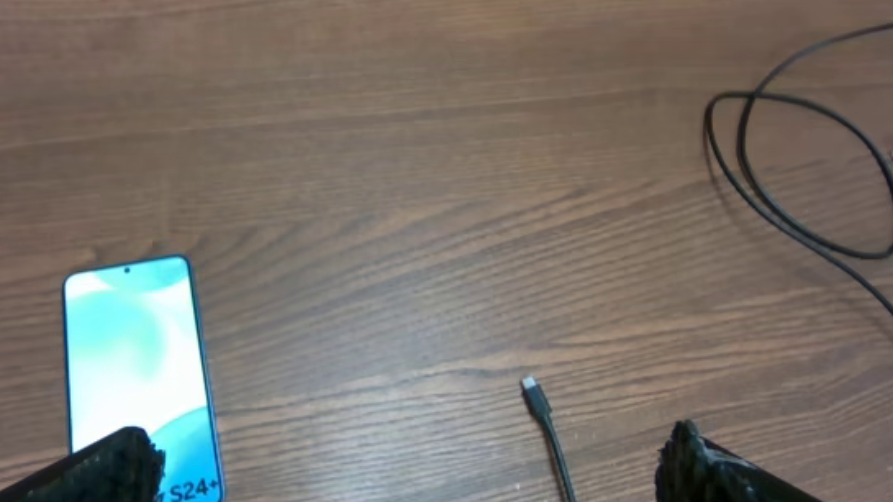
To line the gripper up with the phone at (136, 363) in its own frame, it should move 6.5 inches left and 4.5 inches down.
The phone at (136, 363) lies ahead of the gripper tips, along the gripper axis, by 7.3 inches.
